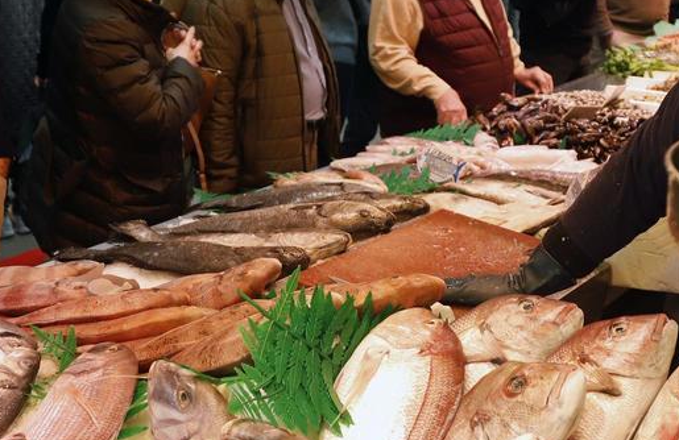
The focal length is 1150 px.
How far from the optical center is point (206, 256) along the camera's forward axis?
344 cm

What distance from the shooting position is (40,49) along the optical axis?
6.41 m

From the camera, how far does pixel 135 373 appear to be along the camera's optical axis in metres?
2.58

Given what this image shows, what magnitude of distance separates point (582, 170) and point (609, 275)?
1.62 m

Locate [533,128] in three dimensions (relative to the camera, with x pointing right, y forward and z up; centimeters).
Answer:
(92, 540, 43)

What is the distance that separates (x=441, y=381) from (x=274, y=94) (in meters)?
3.39

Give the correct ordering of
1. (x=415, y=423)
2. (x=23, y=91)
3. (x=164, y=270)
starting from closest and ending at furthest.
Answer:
(x=415, y=423) → (x=164, y=270) → (x=23, y=91)

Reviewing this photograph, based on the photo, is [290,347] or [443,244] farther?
[443,244]

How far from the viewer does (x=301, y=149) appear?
5.60 metres

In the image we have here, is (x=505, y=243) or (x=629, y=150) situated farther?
(x=505, y=243)

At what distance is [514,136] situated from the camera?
213 inches

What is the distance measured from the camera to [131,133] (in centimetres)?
487

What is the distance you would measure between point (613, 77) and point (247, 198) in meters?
3.37

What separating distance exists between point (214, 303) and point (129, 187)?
2040mm

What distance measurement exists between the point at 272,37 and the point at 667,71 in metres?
2.71

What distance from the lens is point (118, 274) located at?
11.2 feet

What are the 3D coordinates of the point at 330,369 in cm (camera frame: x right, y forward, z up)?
(-2, 237, -30)

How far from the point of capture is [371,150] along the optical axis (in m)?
5.23

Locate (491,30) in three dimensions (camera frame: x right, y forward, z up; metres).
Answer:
(0.83, 6.20, 1.03)

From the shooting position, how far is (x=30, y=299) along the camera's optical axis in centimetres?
307

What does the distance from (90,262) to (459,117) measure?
108 inches

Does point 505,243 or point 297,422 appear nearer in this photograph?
point 297,422

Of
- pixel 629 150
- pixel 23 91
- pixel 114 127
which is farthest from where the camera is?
pixel 23 91
